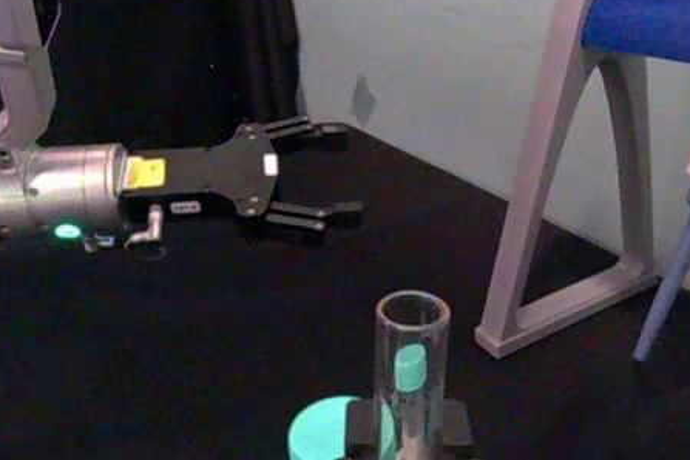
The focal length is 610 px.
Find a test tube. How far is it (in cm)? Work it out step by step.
Pixel: (409, 318)
Endpoints: (376, 414), (441, 416)
Apparent span = √((441 − 376)² + (416 − 414)²) = 65 px
True span ≈ 1.5 cm
Distance from the camera = focal length × true span / apparent span = 610 × 1.5 / 65 = 14.1 cm
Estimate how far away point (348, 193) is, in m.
0.678
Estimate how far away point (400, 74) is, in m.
0.754
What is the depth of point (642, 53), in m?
0.315
